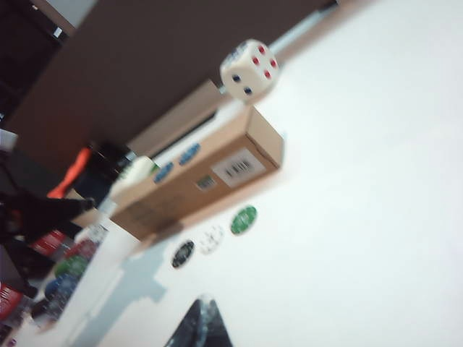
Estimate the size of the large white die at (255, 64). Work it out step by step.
Actual size ≈ 10.7 cm
Opposite edges: (228, 90), (271, 51)
Size in the image = √((271 − 228)² + (90 − 51)²) = 58 px
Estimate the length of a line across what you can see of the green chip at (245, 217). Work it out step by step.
Actual size ≈ 3.7 cm
Opposite edges: (232, 231), (255, 208)
Size in the image = √((255 − 232)² + (231 − 208)²) = 33 px
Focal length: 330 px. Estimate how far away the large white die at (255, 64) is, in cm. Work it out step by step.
Depth = focal length × actual size / size in the image = 330 × 10.7 / 58 = 60.9 cm
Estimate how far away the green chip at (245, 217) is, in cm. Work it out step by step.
Depth = focal length × actual size / size in the image = 330 × 3.7 / 33 = 37.0 cm
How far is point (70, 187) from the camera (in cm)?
93.7
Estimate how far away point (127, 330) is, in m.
0.395
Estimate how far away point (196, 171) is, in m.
0.424
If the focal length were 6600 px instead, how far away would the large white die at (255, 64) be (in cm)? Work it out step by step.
Depth = focal length × actual size / size in the image = 6600 × 10.7 / 58 = 1217.6 cm
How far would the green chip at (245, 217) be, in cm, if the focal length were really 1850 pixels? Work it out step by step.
Depth = focal length × actual size / size in the image = 1850 × 3.7 / 33 = 207.4 cm
